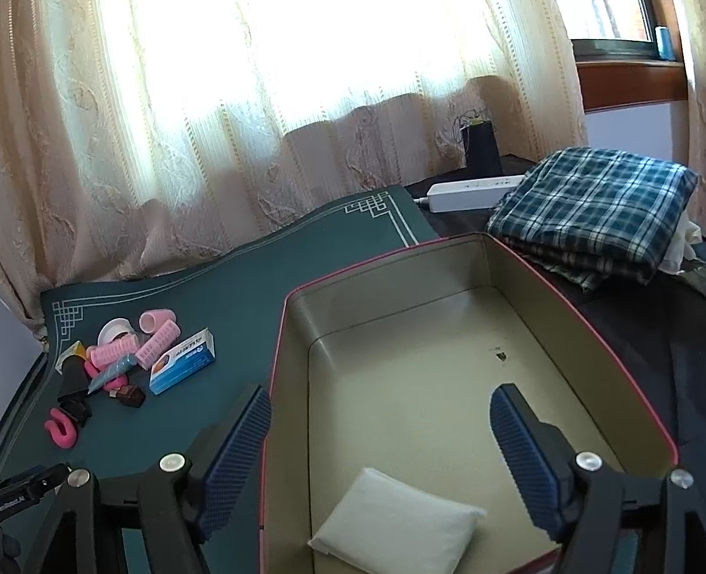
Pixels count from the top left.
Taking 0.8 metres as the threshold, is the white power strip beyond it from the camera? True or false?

false

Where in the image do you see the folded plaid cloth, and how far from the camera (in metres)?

(597, 207), 0.254 metres

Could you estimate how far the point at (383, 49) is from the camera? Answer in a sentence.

The estimated depth of the point at (383, 49) from the camera is 0.495 metres.

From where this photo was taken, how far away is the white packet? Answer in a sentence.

The picture puts the white packet at a depth of 0.143 metres.

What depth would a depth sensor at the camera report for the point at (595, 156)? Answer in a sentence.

The z-distance from the camera to the point at (595, 156) is 0.303 metres.

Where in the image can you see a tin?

(593, 363)

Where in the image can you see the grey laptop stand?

I can't tell, because I don't see any grey laptop stand.

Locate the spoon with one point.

I can't tell, because I don't see any spoon.

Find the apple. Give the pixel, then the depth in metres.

I don't see any apple in this image.

